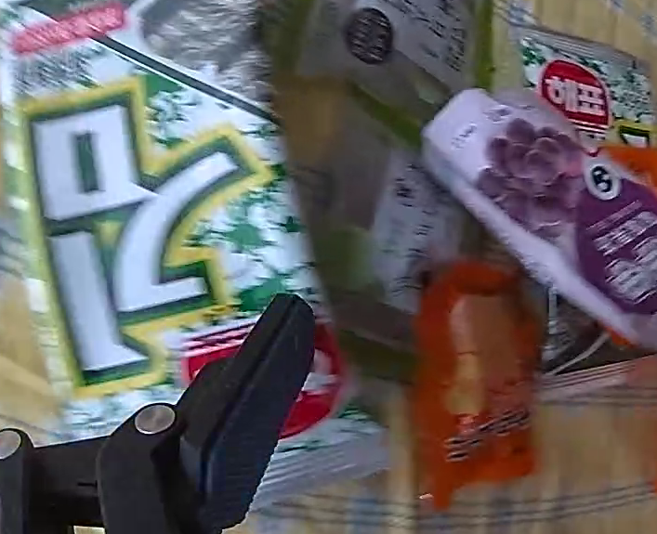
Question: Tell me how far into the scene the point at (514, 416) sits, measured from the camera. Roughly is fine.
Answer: around 0.18 m

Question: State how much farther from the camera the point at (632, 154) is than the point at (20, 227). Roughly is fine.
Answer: around 0.07 m

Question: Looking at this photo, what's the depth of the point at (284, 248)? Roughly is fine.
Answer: around 0.13 m

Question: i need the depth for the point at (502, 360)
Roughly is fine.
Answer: around 0.17 m

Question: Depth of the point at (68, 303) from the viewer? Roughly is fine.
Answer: around 0.13 m

